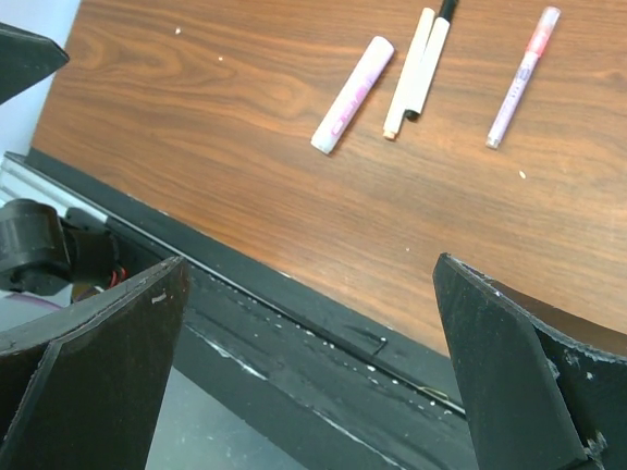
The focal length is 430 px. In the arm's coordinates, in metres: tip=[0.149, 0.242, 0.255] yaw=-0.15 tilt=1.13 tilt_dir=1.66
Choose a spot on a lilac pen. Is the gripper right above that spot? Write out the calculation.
Lilac pen: pixel (376, 57)
Where the gripper would land: (441, 287)
Error right in the picture: about -0.041 m
Error up in the picture: about 0.209 m
Picture right, in the arm's axes = (cos(yaw), sin(yaw)) = (cos(-0.15), sin(-0.15)) = (0.989, -0.149)
Picture up, in the arm's axes = (-sin(yaw), cos(yaw)) = (0.149, 0.989)
Move = error right * picture right + error up * picture up = -0.041 * (0.989, -0.149) + 0.209 * (0.149, 0.989) = (-0.009, 0.213) m
Goal = tip + move = (0.149, 0.242) + (-0.009, 0.213) = (0.140, 0.455) m
Length of the move = sqrt((-0.009)^2 + 0.213^2) = 0.213 m
Lined up (within 0.02 m)? 0.213 >= 0.02, so no
